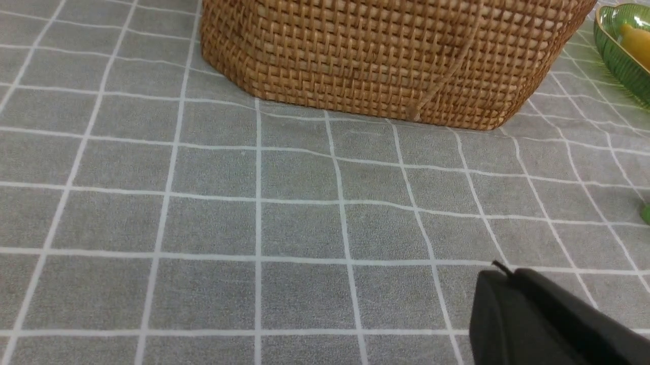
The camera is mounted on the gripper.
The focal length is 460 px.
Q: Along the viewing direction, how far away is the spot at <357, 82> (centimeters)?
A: roughly 31.9 cm
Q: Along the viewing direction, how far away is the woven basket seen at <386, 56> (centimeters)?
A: roughly 30.4 cm
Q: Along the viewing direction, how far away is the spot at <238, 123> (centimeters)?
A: roughly 30.5 cm
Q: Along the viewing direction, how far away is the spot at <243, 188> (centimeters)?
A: roughly 26.6 cm
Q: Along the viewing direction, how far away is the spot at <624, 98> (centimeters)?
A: roughly 48.5 cm
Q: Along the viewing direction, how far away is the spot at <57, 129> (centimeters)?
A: roughly 26.1 cm
